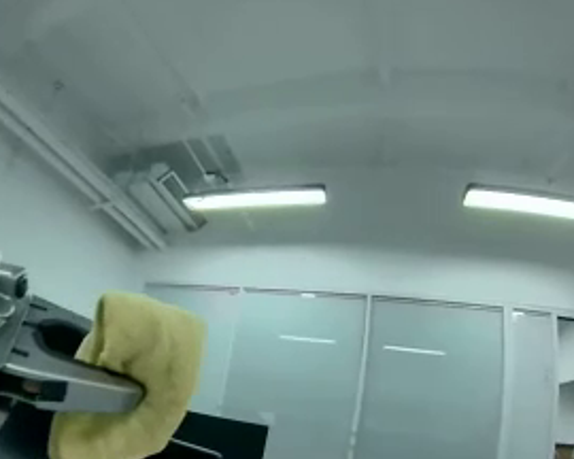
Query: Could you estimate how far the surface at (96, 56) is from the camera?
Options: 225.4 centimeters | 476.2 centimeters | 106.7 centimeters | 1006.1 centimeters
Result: 225.4 centimeters
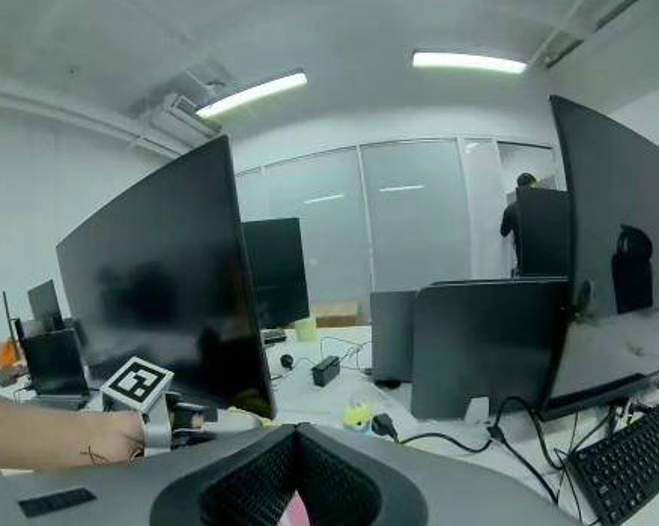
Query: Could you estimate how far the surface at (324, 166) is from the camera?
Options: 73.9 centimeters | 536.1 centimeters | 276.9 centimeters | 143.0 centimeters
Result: 276.9 centimeters
